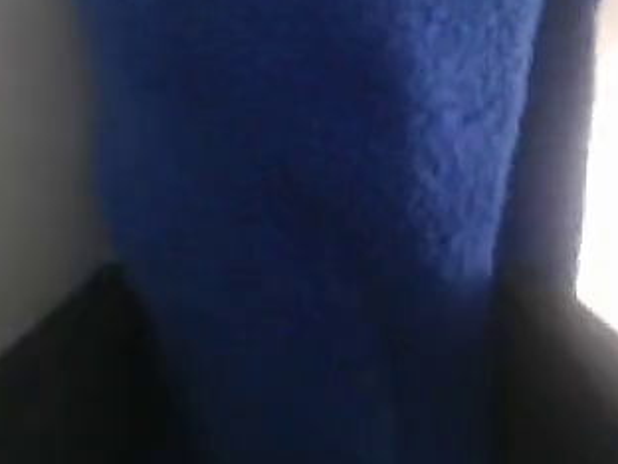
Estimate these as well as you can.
Operator: Find the real distance, not the image one, between the spot at pixel (18,30) and the spot at pixel (68,244). No need to be exact.
Robot: 31 millimeters
Operator: How far does the camera sit from the spot at pixel (446,18)? No need to be exact.
Robot: 111 millimeters
Operator: What's the distance between the spot at pixel (153,389) and the cloth near (315,86)? No need to be exact.
Robot: 44 millimeters
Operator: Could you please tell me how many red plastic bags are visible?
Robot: None are visible.
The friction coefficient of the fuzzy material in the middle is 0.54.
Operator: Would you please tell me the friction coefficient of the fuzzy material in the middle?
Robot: Its friction coefficient is 0.54.
Operator: Tell me how far into the scene the cloth near (315,86) sits, measured from the camera. No need to be exact.
Robot: 110 millimeters
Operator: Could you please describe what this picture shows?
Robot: A blurry close-up of a dark blue, fuzzy, cloth-like material fills most of the view, with dark shapes at the lower corners, a grey area on the left and a bright area on the right.
